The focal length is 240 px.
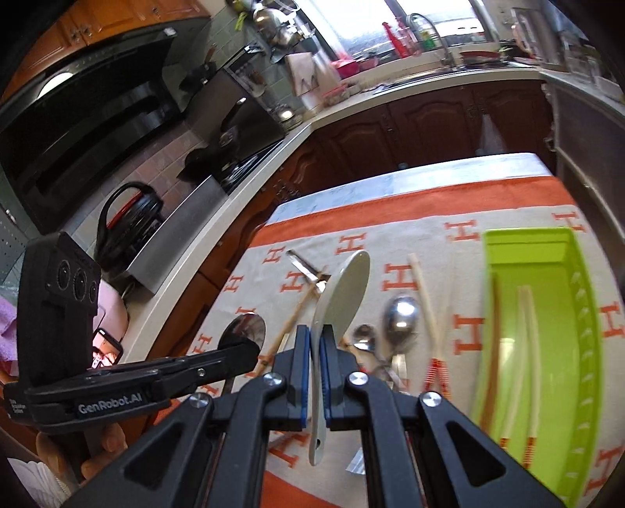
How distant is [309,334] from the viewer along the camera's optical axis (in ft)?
0.376

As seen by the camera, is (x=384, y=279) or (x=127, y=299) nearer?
(x=384, y=279)

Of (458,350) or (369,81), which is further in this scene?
(369,81)

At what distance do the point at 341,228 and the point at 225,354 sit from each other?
333mm

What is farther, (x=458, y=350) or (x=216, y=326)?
(x=216, y=326)

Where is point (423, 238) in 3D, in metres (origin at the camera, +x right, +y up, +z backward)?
(0.152, 0.042, -0.304)

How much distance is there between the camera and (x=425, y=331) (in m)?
0.221

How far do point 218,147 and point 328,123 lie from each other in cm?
49.0

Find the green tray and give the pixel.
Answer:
[585, 344]

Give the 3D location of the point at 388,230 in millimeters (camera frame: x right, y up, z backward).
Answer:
(116, 60, -352)

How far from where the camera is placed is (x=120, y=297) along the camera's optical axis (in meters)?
0.460

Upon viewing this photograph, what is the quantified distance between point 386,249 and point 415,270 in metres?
0.066

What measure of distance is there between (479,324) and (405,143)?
3.005 feet

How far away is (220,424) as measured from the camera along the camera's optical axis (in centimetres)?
6.3

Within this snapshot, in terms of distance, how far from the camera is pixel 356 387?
0.075 meters

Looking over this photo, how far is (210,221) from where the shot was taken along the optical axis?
58.3 cm

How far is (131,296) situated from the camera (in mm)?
613

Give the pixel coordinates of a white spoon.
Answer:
[344, 289]

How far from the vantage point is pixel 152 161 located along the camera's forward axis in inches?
33.50
